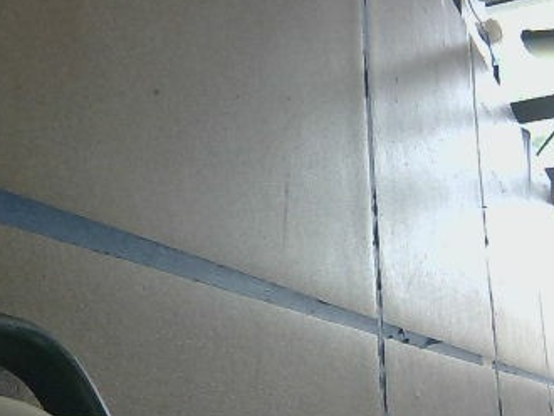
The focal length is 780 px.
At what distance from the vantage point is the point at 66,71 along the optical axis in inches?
9.98

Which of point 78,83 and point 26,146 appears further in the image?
point 78,83

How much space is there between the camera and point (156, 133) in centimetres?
30.0

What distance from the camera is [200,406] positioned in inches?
12.11

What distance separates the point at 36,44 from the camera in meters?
0.241

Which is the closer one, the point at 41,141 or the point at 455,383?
the point at 41,141

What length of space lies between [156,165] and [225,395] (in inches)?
4.03

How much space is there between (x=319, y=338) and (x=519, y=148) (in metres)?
0.823

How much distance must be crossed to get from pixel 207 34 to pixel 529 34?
2.847 ft

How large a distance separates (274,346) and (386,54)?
309mm

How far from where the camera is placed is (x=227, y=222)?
1.133ft

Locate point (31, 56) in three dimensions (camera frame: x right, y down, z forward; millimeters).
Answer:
(-77, -48, 238)

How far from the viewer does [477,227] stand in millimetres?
839

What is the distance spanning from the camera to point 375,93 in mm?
564

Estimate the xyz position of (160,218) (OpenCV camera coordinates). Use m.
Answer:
(-0.045, 0.004, 0.296)

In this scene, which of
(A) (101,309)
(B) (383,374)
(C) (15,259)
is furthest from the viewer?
(B) (383,374)

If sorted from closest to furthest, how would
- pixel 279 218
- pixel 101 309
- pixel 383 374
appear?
1. pixel 101 309
2. pixel 279 218
3. pixel 383 374

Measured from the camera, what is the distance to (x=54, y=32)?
250 mm

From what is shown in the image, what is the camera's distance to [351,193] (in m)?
0.497

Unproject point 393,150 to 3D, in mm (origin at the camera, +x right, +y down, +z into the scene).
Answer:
(86, -43, 591)

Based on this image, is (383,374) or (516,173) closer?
(383,374)

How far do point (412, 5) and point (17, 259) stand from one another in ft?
1.791

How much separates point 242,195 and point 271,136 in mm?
49
